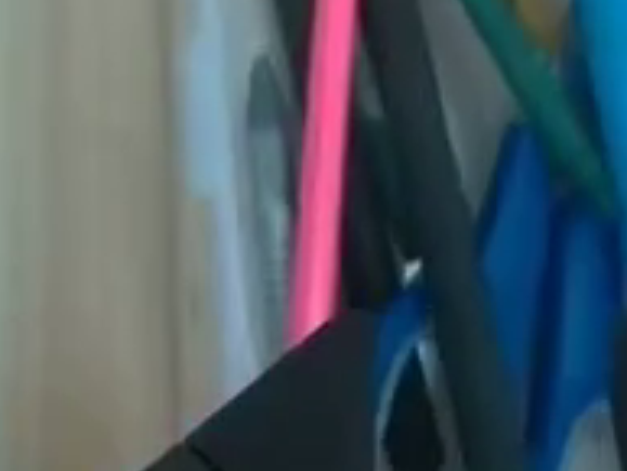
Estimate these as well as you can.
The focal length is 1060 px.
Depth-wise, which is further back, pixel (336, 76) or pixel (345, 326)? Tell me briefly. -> Pixel (336, 76) sits farther back.
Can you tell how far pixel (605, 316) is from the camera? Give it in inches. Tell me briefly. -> That's 8 inches.
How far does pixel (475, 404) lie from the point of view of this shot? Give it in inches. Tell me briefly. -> 7 inches.
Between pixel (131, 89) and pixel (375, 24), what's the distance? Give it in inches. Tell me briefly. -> Somewhere around 2 inches.
